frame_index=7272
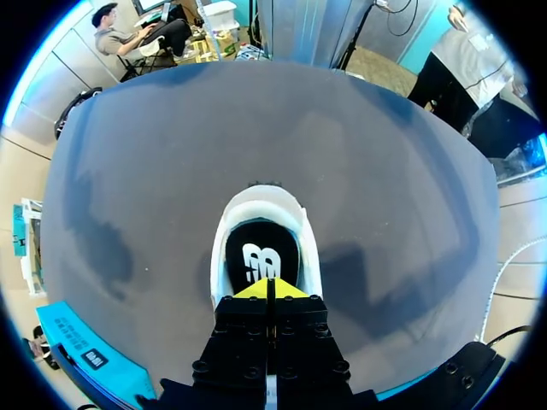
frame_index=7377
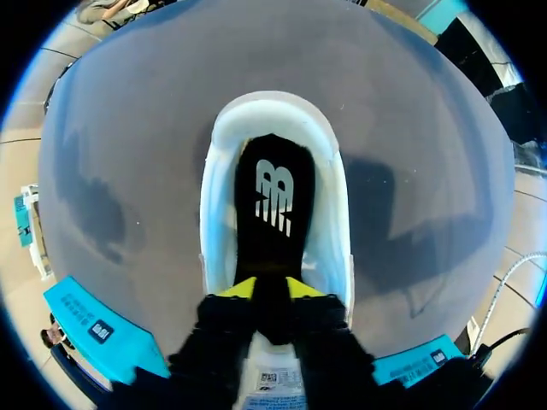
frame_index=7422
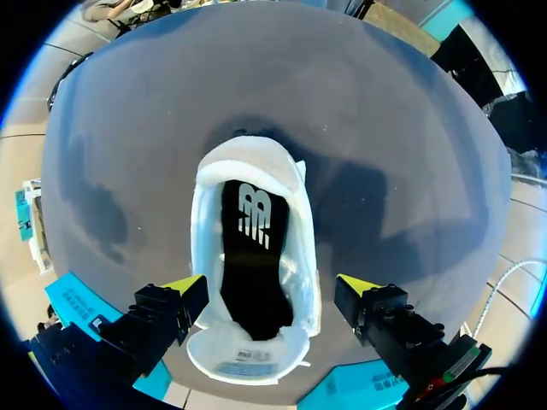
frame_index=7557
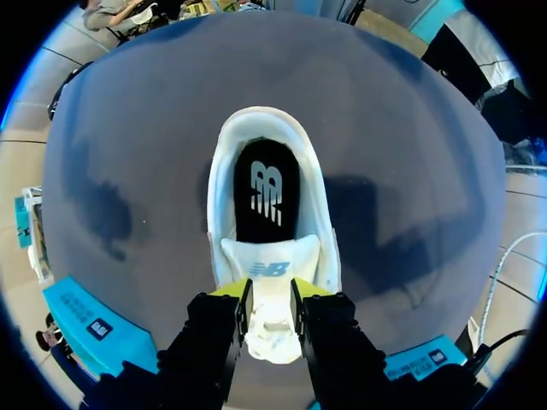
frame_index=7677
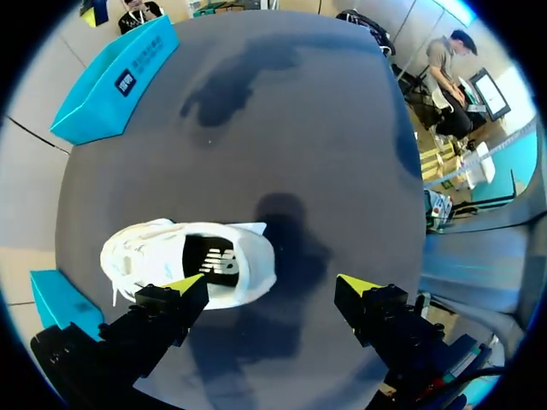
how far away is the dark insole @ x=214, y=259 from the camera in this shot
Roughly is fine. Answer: around 201 mm
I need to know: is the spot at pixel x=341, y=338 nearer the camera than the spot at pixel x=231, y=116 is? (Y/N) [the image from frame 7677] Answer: Y
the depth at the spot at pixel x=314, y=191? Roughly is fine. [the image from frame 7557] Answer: around 119 mm
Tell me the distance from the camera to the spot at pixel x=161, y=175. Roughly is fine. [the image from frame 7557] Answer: around 208 mm
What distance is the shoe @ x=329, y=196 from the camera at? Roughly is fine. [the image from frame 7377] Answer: around 91 mm
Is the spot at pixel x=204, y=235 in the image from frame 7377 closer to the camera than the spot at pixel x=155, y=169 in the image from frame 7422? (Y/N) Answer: Y
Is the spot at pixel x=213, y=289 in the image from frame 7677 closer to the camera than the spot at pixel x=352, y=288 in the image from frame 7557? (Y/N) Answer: Y
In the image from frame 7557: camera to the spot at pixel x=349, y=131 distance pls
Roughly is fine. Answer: around 197 mm
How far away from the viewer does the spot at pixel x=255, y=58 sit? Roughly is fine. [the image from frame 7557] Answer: around 188 mm
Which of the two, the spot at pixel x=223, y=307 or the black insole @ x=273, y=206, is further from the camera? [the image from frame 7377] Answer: the black insole @ x=273, y=206
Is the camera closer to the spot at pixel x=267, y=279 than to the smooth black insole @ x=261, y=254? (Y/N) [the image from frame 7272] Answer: Y
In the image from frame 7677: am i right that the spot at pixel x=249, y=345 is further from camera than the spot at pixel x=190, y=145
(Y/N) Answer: N
